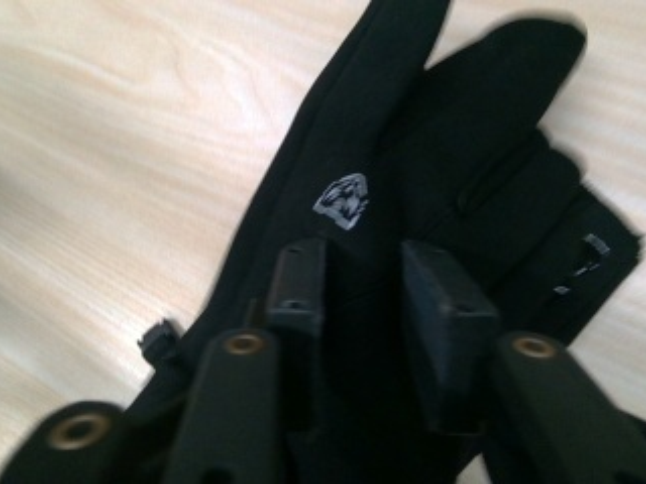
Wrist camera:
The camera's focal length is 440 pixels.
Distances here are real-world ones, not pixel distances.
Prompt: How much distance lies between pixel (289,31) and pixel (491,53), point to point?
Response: 9.1 cm

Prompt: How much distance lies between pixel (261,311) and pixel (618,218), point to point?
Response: 10.4 cm

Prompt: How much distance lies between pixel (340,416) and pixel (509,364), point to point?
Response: 4.4 cm

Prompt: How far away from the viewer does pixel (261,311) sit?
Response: 8.4 cm

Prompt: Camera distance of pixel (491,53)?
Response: 13.5 cm

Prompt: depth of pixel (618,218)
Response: 12.3 cm

